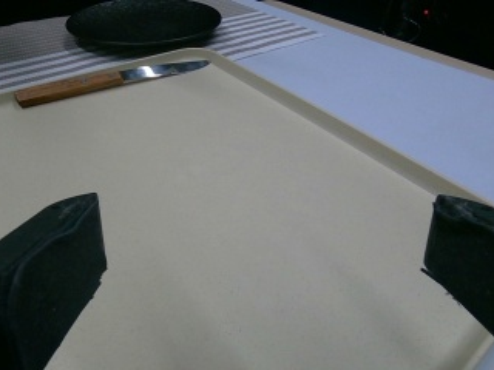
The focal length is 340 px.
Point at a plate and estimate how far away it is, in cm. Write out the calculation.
Location: (136, 23)
Edge pixels: (67, 23), (218, 23)
Size in the image = 218 - 67 = 151 px
Physical size: about 20.5 cm
Depth = focal length * physical size / size in the image = 340 * 20.5 / 151 = 46.2 cm
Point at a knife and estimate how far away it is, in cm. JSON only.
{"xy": [64, 88], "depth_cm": 32.6}
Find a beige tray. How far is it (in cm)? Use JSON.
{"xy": [266, 210], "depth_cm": 22.2}
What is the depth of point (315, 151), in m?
0.27
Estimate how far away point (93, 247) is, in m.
0.08
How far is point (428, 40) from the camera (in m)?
1.53
